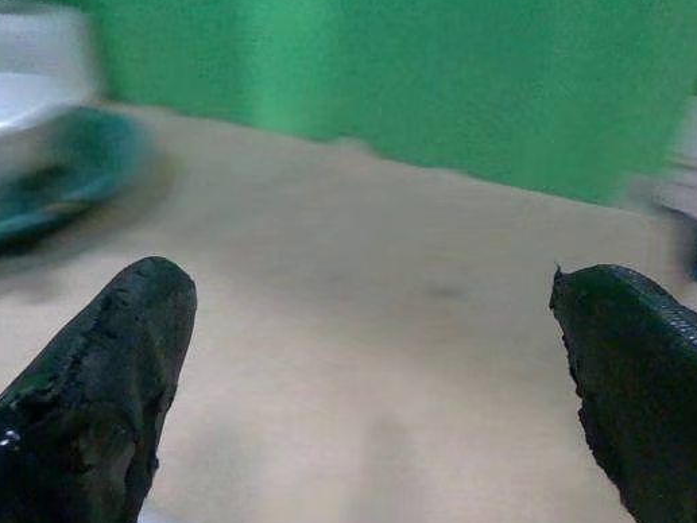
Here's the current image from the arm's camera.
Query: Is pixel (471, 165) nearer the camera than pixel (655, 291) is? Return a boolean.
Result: false
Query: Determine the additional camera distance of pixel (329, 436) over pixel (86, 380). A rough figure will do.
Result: 6 in
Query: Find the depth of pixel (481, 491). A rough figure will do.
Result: 8 in
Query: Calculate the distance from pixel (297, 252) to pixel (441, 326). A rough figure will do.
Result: 4 in
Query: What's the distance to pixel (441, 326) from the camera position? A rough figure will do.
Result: 11 in
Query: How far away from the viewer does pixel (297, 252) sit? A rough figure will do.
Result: 13 in
